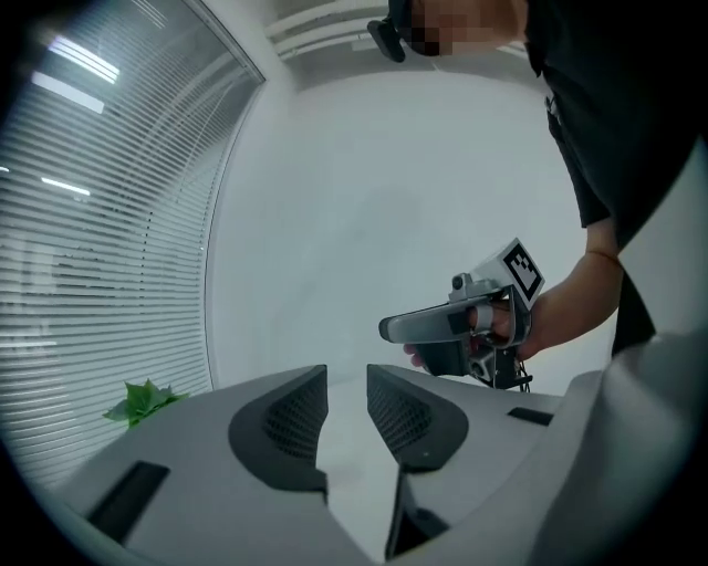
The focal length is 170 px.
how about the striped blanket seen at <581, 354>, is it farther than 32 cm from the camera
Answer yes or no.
Striped blanket not visible
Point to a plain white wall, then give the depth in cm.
<365, 198>, 59.9 cm
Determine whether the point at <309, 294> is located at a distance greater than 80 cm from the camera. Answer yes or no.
No
